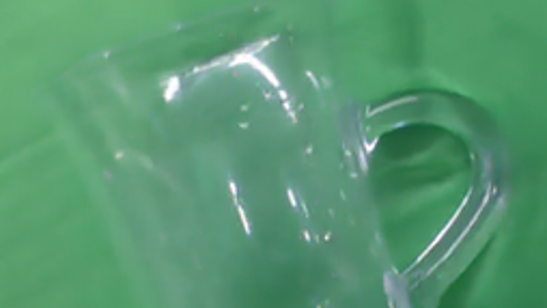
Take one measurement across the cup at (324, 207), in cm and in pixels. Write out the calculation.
True span ≈ 13.3 cm
Endpoints: (136, 290), (497, 133)
Span in the image = sqrt((497 - 136)^2 + (290 - 133)^2) = 394 px
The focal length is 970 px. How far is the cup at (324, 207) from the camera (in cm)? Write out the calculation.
Depth = focal length * true span / span in the image = 970 * 13.3 / 394 = 32.7 cm
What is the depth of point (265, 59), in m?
0.314
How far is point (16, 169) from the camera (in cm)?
34.0
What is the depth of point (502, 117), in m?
0.302
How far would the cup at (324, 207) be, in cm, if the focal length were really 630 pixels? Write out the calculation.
Depth = focal length * true span / span in the image = 630 * 13.3 / 394 = 21.3 cm
